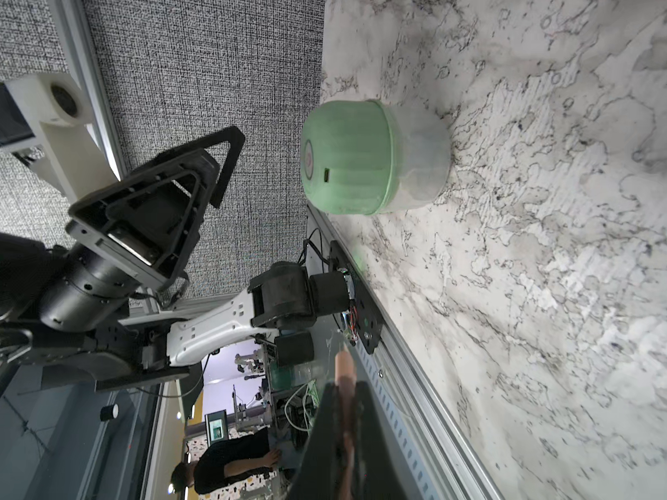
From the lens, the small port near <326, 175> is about 20.5 cm away.
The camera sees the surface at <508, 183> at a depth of 18.5 cm.
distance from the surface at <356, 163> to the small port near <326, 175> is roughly 2.3 cm
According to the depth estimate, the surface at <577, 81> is 14.1 cm from the camera.
